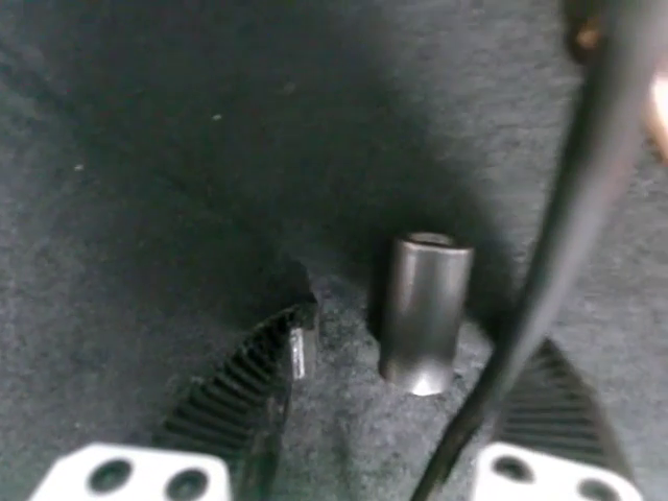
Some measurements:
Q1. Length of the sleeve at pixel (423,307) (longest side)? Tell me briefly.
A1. At its longest, the sleeve at pixel (423,307) measures roughly 34 mm.

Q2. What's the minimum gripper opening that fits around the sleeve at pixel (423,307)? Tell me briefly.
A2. The estimated width of the sleeve at pixel (423,307) is 16 mm.

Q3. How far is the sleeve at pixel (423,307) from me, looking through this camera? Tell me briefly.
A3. Measured from the camera, the sleeve at pixel (423,307) is 96 mm away.

